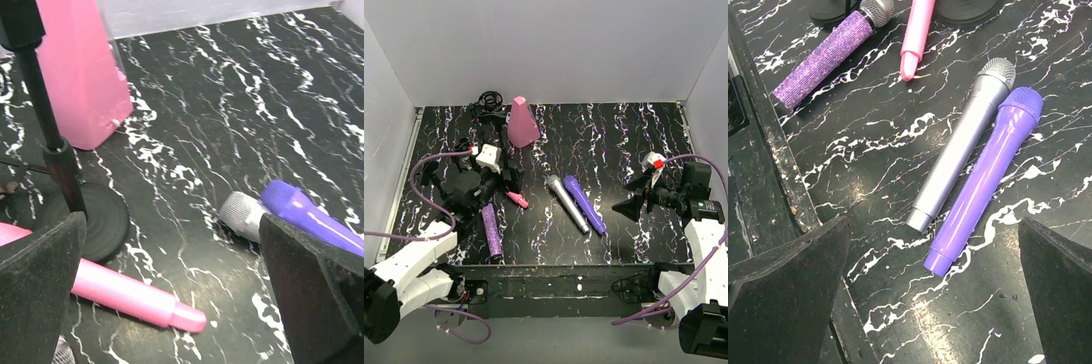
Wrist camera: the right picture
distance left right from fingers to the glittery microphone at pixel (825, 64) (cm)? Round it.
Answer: 17 cm left
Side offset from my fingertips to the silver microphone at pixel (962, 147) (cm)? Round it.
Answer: 3 cm right
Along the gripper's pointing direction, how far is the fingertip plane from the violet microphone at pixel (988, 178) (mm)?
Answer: Roughly 132 mm
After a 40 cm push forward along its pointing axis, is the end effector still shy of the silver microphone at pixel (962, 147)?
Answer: No
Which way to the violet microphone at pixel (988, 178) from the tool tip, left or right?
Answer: Right
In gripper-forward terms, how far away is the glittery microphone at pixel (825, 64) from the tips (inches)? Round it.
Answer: Roughly 14 in
